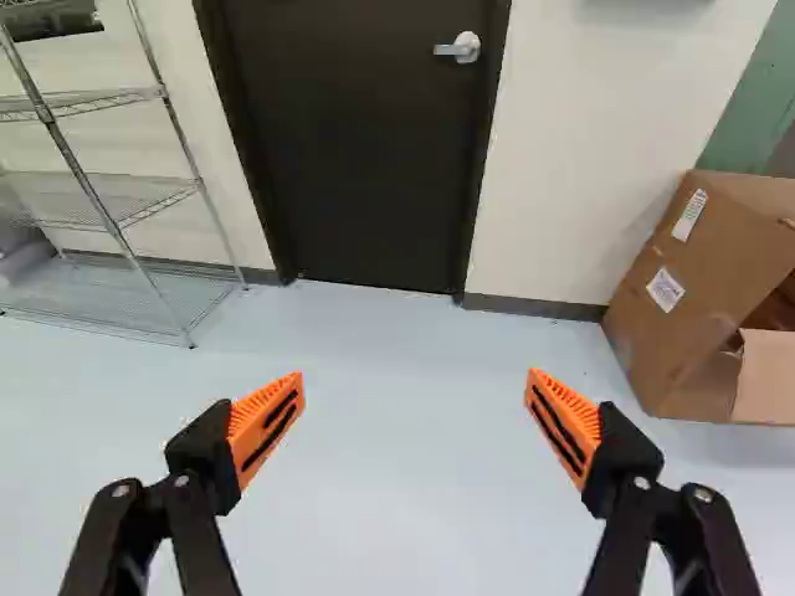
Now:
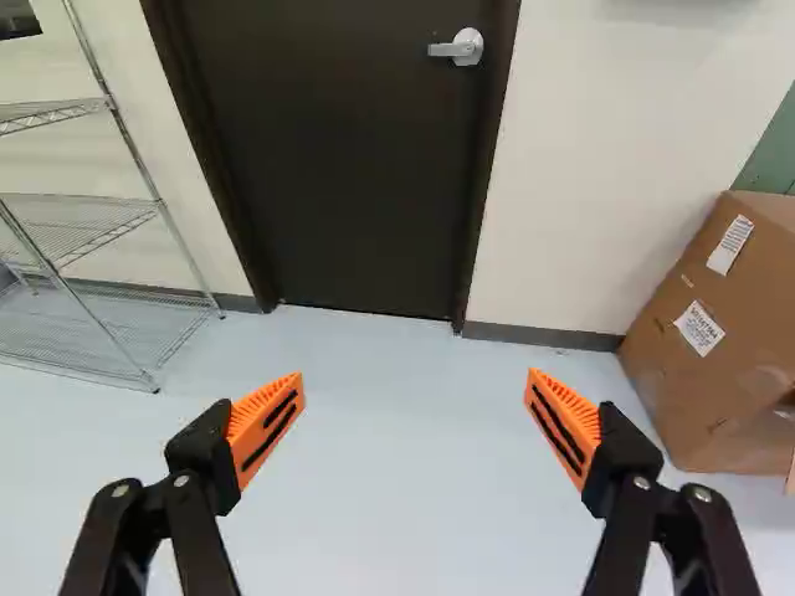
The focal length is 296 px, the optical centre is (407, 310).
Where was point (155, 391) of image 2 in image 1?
[191, 347]
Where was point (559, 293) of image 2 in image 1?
[548, 266]
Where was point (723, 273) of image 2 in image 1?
[684, 240]
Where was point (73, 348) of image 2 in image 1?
[116, 310]
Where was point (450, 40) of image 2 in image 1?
[452, 41]
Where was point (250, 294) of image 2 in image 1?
[272, 268]
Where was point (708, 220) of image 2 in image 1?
[675, 197]
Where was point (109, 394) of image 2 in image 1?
[151, 346]
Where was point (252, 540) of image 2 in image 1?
[280, 455]
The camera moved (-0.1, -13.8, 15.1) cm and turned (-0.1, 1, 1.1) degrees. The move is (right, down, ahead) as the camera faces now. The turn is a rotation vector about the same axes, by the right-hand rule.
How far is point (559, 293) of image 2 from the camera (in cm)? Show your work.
Same point in image 1: (548, 266)
Lens distortion: small
Without the rotation = (548, 266) rotated by (0.1, -1, -1.1) degrees = (541, 263)
Parallax in y = 263 - 293 = -30 px
Pixels from centre = 263 - 310 = -47 px
Depth = (focal length * move down - pixels from centre * move ahead) / parallax = (296 * (-13.8) - (-47) * 15.1) / (-30) = (-4084.8 - (-709.7)) / (-30) = -3375.1 / (-30) = 112.5 cm
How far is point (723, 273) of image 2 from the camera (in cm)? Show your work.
Same point in image 1: (684, 240)
Lens distortion: too large to triangulate
Depth ~ 78.0 cm
